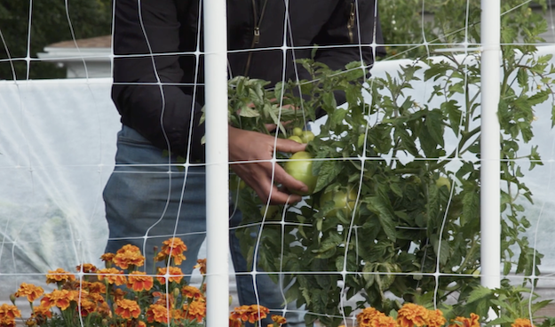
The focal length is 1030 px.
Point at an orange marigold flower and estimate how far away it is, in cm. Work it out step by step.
Pixel: (58, 299)
Edges: (41, 302), (73, 296)
Span in the image = sqrt((73 - 41)^2 + (302 - 296)^2) = 33 px
True span ≈ 5.3 cm
Depth = focal length * true span / span in the image = 1030 * 5.3 / 33 = 165.4 cm
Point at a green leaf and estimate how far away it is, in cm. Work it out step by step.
Pixel: (384, 215)
Edges: (375, 196), (395, 240)
Span in the image = sqrt((395 - 375)^2 + (240 - 196)^2) = 48 px
True span ≈ 7.0 cm
Depth = focal length * true span / span in the image = 1030 * 7.0 / 48 = 150.2 cm
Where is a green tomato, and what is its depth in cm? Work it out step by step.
Pixel: (302, 171)
Edges: (296, 153), (309, 194)
Span in the image = sqrt((309 - 296)^2 + (194 - 153)^2) = 43 px
True span ≈ 6.5 cm
Depth = focal length * true span / span in the image = 1030 * 6.5 / 43 = 155.7 cm
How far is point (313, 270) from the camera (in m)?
1.560
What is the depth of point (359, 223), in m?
1.545
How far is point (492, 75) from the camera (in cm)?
150.4
